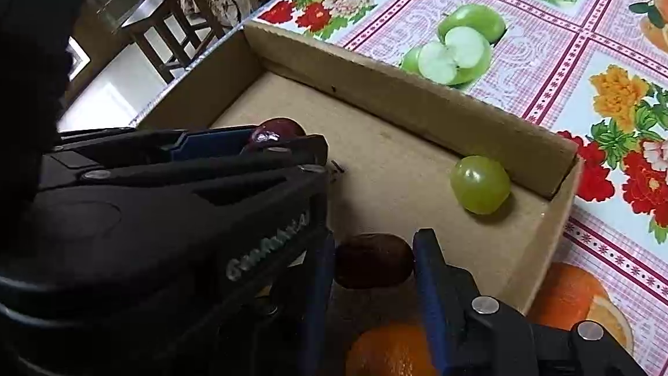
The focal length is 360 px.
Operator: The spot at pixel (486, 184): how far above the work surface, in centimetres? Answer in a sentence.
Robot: It's 2.0 centimeters up.
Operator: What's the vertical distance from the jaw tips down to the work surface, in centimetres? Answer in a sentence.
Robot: I'd estimate 2.3 centimeters.
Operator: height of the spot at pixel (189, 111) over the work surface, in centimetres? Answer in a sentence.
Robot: Its height is 2.4 centimeters.
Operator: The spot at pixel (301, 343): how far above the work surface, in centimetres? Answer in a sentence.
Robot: Its height is 7.4 centimeters.
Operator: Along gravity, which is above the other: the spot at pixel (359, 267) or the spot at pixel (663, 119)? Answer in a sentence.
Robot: It's the spot at pixel (359, 267).
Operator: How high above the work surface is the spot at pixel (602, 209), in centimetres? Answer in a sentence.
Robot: Its height is 0.0 centimeters.
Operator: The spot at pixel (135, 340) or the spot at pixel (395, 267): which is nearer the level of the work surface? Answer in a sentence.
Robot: It's the spot at pixel (395, 267).
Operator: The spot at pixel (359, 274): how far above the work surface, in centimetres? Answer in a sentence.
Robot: Its height is 3.2 centimeters.
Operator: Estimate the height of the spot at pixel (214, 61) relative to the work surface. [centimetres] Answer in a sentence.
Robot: Its height is 3.5 centimeters.
